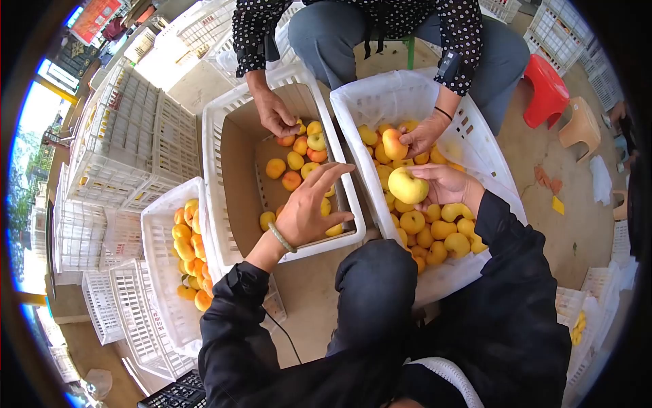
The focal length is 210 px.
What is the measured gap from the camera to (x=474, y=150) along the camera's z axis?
0.441 meters

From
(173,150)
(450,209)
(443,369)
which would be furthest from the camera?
(173,150)

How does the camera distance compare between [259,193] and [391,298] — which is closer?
[391,298]

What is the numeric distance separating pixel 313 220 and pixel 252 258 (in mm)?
108

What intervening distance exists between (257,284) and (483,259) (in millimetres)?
437

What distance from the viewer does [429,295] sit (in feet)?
1.129

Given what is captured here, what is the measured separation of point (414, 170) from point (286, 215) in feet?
0.718

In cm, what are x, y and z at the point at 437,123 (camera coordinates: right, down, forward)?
(24.9, -19.5, 39.2)

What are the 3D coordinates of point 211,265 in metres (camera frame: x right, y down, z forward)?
(-0.301, 0.145, 0.470)

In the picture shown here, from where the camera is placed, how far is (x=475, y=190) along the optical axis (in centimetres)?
28.4

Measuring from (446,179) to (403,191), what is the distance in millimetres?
80

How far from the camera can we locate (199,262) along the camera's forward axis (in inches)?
22.09

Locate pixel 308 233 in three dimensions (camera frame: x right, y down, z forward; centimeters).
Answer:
(-2.6, 3.3, 28.5)

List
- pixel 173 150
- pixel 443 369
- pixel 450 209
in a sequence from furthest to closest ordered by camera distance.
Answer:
pixel 173 150
pixel 450 209
pixel 443 369

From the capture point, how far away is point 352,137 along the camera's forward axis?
1.355 feet

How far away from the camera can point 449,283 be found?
34.3 cm

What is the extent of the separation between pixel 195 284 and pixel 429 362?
74.4cm

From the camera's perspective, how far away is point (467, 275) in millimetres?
330

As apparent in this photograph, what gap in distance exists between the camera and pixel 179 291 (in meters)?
0.563

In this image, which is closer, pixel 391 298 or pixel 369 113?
pixel 391 298

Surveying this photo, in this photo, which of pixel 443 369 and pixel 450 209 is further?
pixel 450 209

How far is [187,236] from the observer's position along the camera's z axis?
20.63 inches

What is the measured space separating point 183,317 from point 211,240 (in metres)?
0.415
